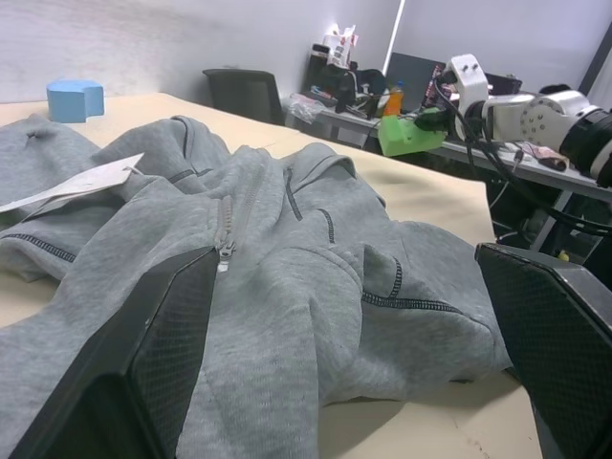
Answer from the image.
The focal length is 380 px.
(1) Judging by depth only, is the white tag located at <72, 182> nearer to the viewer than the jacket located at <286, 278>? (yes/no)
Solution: No.
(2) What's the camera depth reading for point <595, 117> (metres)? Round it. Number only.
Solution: 0.37
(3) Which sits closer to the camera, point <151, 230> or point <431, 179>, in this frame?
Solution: point <151, 230>
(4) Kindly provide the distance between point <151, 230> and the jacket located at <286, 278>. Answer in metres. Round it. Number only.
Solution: 0.08
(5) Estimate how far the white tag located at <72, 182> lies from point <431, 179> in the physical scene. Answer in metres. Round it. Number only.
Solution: 0.49
